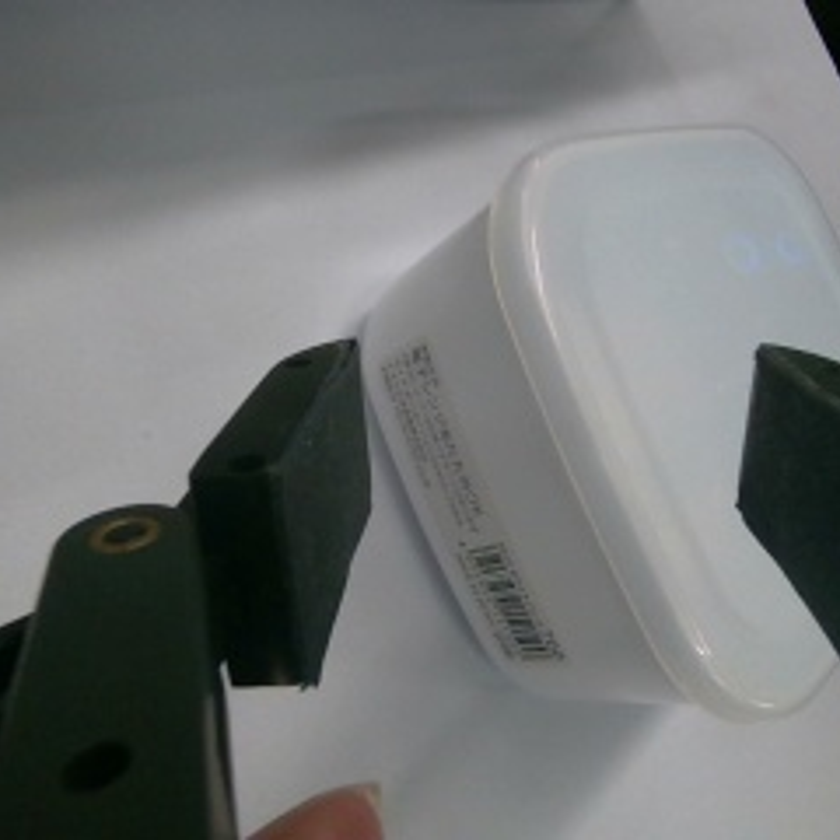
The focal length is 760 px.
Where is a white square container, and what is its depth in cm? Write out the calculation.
Position in the image: (561, 341)
Endpoints: (533, 159), (770, 712)
Apparent size = sqrt((770 - 533)**2 + (712 - 159)**2) = 602 px
Real size ~ 10.5 cm
Distance from the camera = focal length * real size / apparent size = 760 * 10.5 / 602 = 13.3 cm
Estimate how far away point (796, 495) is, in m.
0.096
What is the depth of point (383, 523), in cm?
16.5
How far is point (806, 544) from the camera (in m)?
0.093
